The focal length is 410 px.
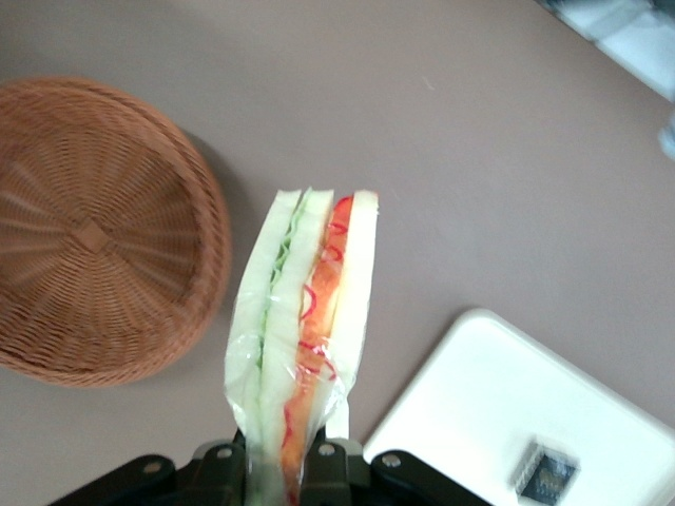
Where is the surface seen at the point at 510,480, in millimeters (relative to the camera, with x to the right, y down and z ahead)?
(199, 259, 475)

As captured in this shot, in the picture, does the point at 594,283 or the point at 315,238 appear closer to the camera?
the point at 315,238

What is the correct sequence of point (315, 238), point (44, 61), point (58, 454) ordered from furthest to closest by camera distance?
point (58, 454) > point (44, 61) > point (315, 238)

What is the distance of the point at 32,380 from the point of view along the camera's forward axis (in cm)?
42.3

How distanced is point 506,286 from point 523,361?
89 millimetres

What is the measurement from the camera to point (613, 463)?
1.568ft

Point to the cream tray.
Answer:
(476,401)

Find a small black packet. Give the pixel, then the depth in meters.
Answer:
(545, 470), 0.473 meters

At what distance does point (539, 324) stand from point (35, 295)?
524 millimetres

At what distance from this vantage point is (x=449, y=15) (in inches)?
15.40

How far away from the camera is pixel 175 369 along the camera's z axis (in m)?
0.431

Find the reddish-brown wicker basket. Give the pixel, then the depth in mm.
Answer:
(94, 232), 399 mm

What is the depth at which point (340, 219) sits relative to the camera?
6.12 inches

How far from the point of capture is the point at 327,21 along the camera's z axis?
386 mm

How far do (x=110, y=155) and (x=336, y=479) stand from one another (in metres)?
0.392

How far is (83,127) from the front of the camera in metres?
0.376

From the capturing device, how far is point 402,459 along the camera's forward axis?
0.108 meters

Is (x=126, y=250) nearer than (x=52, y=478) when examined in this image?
Yes

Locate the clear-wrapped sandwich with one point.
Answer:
(305, 315)

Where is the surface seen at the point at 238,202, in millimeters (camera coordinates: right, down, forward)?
(-101, -55, 407)

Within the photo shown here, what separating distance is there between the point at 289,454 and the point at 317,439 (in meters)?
0.011
